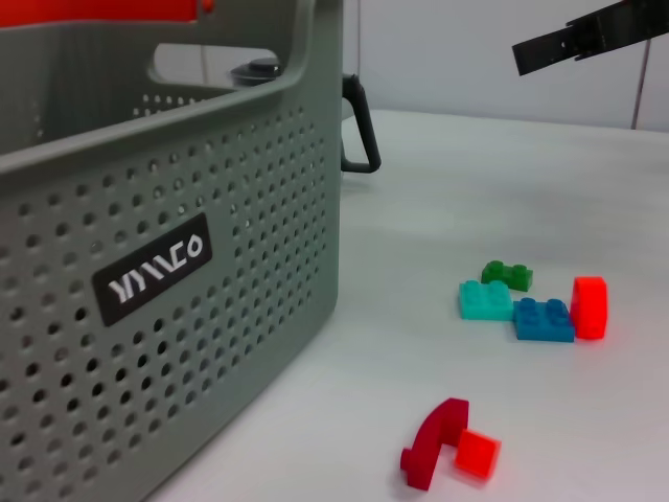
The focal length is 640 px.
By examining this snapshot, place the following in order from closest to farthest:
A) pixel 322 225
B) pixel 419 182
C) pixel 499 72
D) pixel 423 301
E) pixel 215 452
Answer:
pixel 215 452, pixel 322 225, pixel 423 301, pixel 419 182, pixel 499 72

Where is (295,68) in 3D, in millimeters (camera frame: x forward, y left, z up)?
(293, 15, 86)

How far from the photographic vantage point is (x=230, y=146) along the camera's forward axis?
0.874 ft

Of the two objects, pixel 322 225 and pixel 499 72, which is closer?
pixel 322 225

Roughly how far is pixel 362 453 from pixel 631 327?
0.199 metres

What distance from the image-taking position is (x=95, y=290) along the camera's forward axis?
219 millimetres

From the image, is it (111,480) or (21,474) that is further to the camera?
(111,480)

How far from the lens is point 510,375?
349mm

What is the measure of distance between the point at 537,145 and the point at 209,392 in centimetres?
59.7

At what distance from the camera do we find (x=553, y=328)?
1.225 feet

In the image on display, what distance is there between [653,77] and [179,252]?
766 mm

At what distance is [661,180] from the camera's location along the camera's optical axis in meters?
0.634

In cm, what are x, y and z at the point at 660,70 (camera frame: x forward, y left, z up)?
(80.6, -41.6, 23.2)

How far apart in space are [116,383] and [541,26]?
79.1 centimetres

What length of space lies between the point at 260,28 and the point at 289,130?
12.2 cm

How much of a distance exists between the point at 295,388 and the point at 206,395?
7.2 cm

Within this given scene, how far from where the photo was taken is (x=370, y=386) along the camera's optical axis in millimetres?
345

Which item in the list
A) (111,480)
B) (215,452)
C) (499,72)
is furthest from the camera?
(499,72)

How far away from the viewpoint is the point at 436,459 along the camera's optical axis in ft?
0.930

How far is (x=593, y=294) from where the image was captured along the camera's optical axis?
1.221 ft

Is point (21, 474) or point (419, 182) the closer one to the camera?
point (21, 474)

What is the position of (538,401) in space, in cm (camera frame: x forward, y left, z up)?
(32.9, -10.8, -7.5)

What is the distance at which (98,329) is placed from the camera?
0.734 feet
